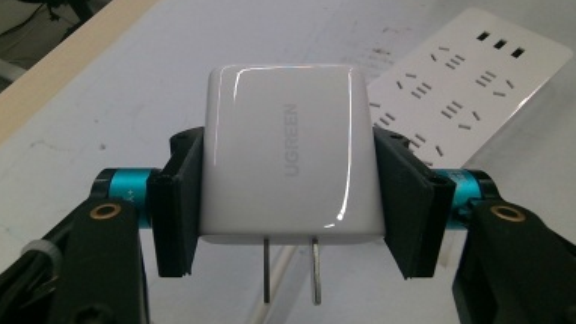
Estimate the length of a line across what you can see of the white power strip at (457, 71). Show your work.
Actual size ≈ 8.8 cm
Opposite edges: (427, 41), (505, 120)
Size in the image = √((505 − 427)² + (120 − 41)²) = 111 px
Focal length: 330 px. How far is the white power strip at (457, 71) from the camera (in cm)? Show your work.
Depth = focal length × actual size / size in the image = 330 × 8.8 / 111 = 26.2 cm
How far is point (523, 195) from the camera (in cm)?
22.4
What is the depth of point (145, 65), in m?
0.34
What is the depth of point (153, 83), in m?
0.32
